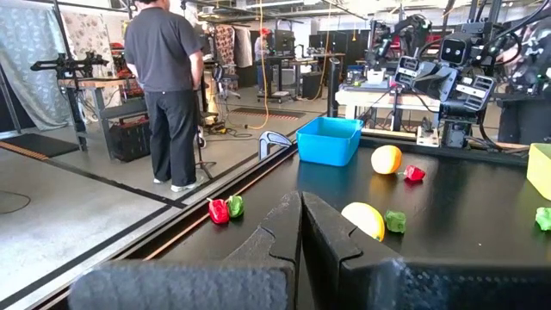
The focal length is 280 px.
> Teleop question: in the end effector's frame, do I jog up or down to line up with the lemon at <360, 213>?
Down.
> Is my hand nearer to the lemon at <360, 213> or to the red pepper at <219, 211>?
The lemon.
